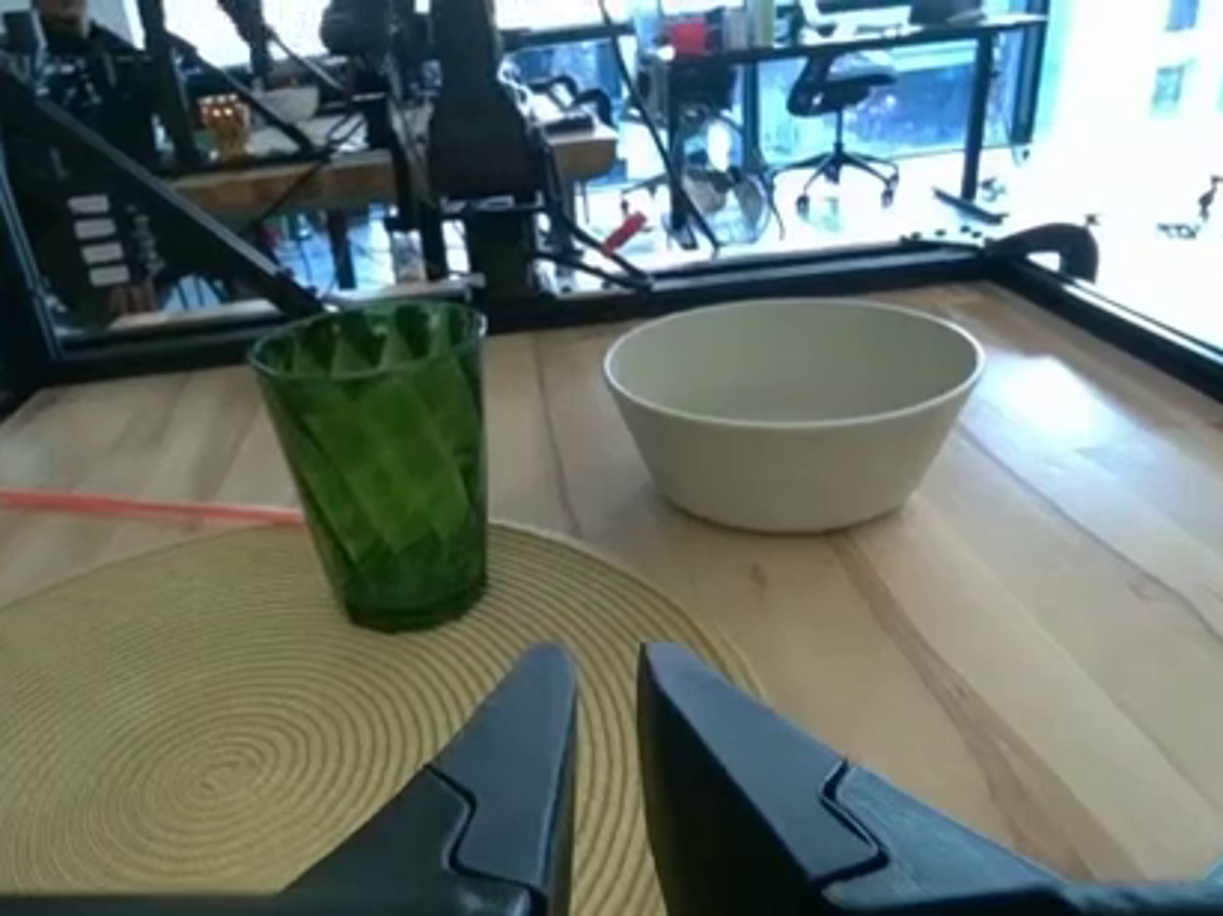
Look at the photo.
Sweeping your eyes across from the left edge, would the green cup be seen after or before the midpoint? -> before
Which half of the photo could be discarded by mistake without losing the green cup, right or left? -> right
